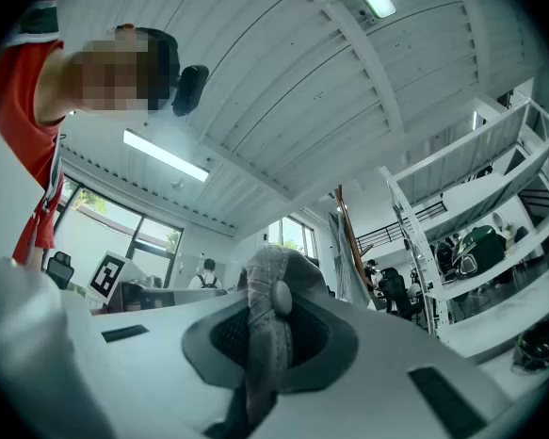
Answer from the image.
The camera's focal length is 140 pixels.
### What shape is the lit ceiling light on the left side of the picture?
A long, thin rectangle

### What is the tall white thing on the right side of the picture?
A shelving rack

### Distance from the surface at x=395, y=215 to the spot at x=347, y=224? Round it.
3ft.

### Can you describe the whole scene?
This is a wide, distorted view of an indoor workspace with a white ribbed ceiling. A person in a red top, with their face blurred out, leans in at the upper left, and another person is in the background. There are windows at the back, a tall white rack on the right, and a grey fabric-like item in the gripper in front.

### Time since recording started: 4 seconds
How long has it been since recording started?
4 seconds

